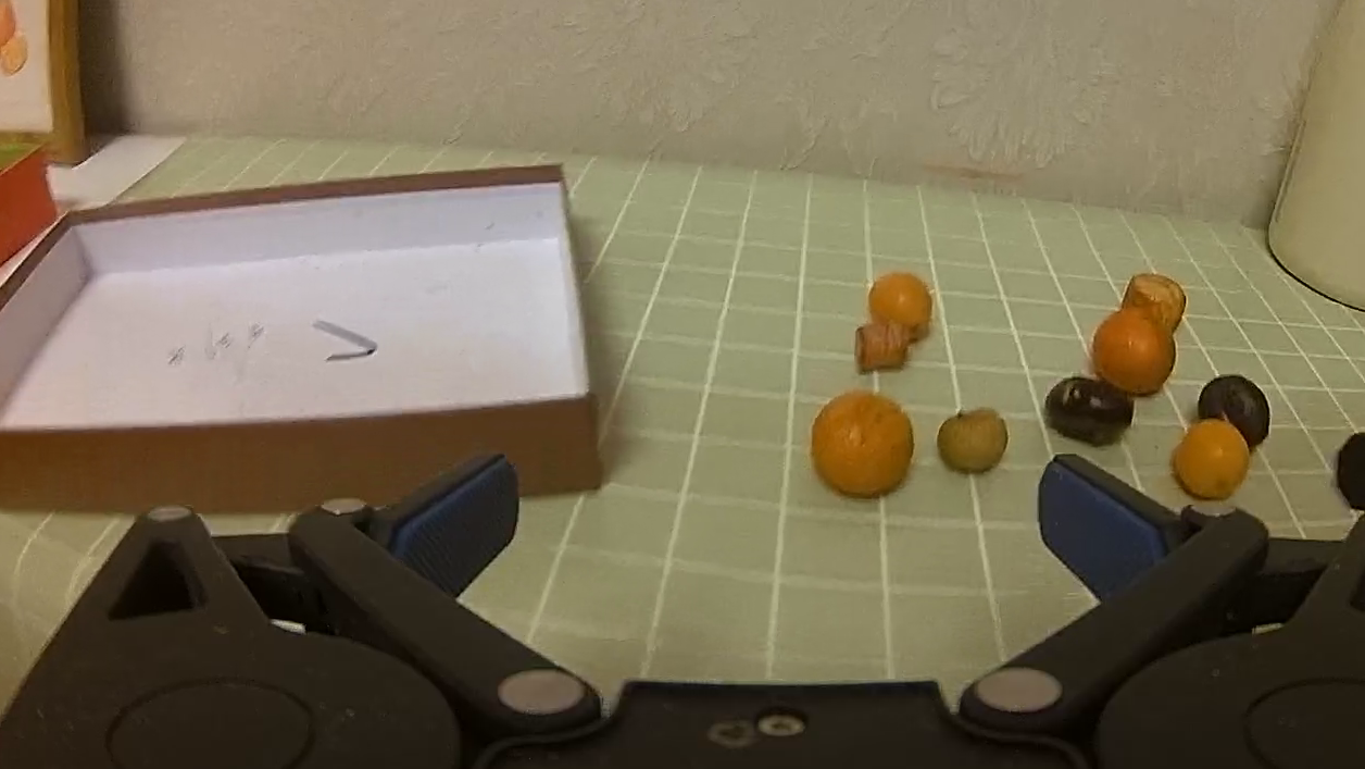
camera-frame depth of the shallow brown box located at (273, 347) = 339mm
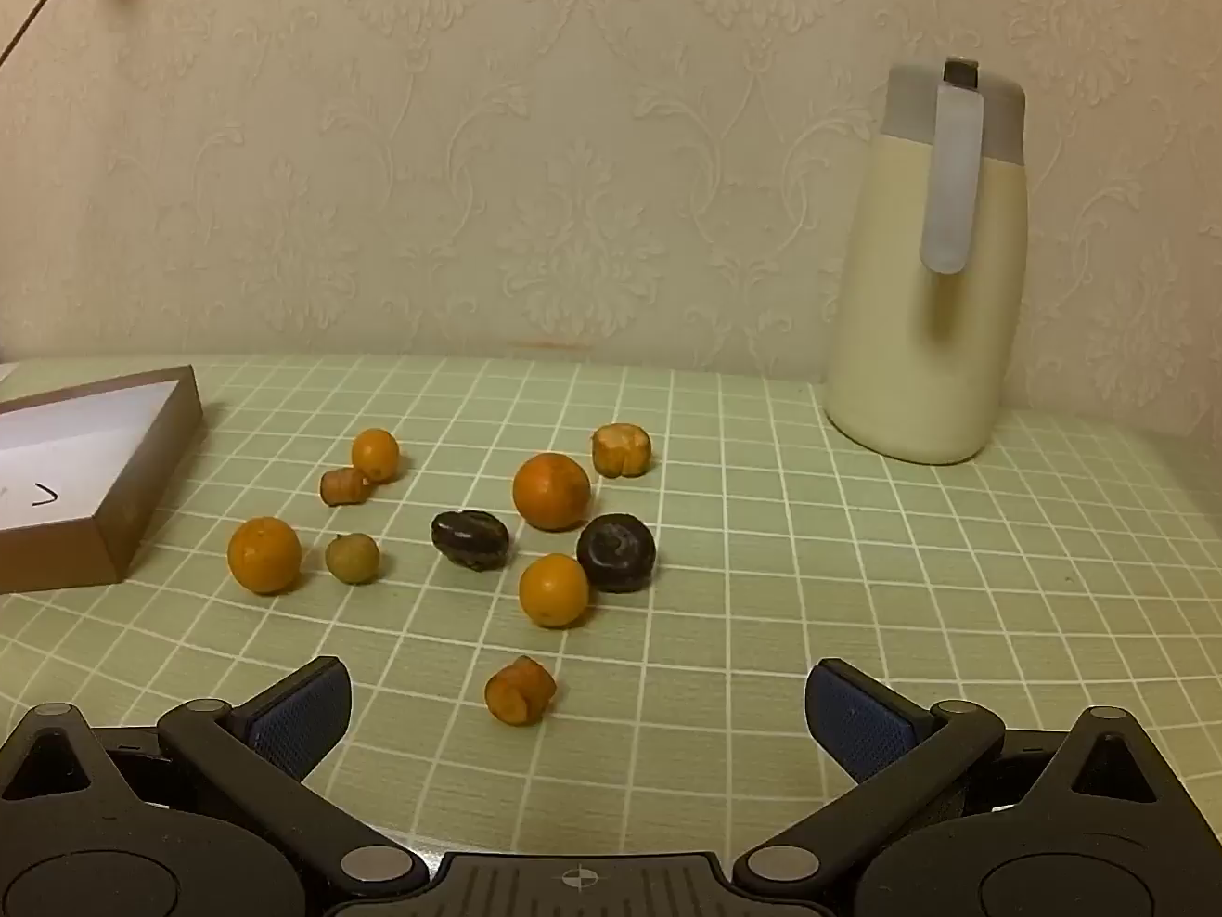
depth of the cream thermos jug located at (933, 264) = 334mm
